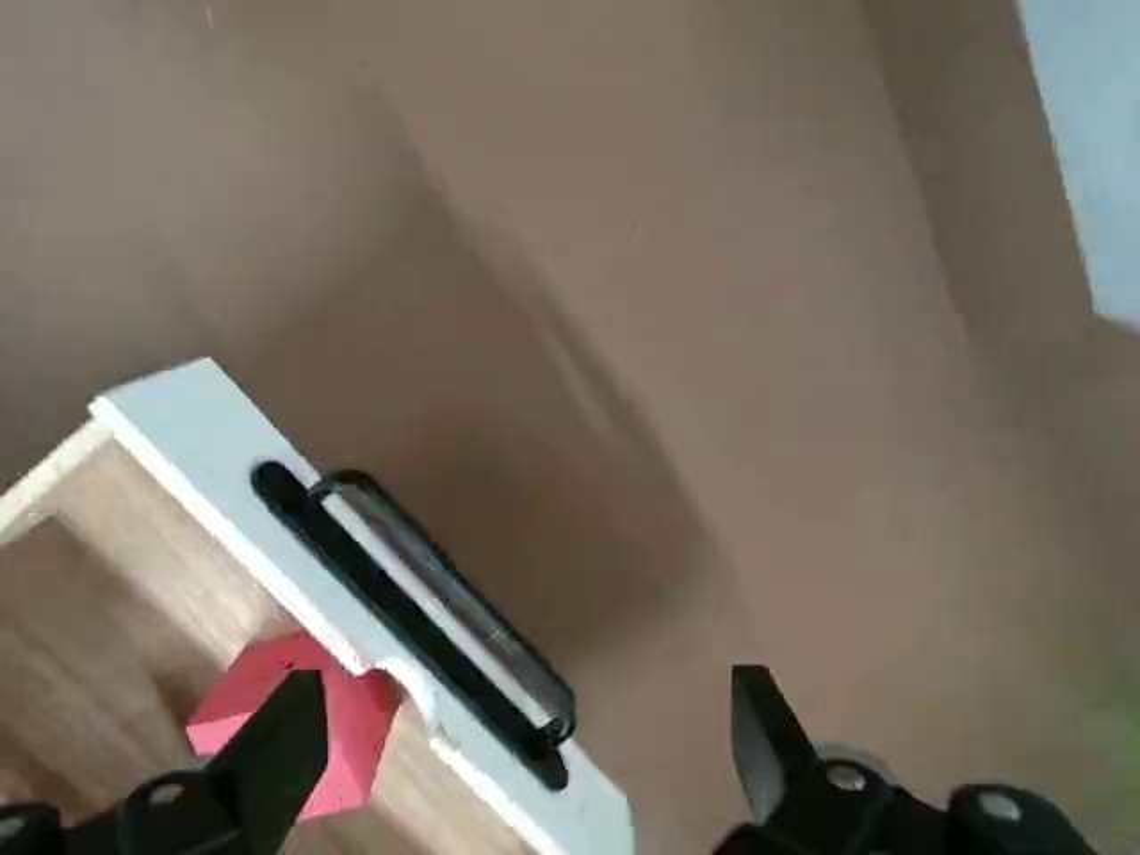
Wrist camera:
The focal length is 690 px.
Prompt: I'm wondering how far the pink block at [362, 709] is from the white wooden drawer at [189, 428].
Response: 6.0 in.

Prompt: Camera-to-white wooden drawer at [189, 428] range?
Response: 10.7 in.

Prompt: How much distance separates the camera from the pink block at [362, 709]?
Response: 12.9 in.

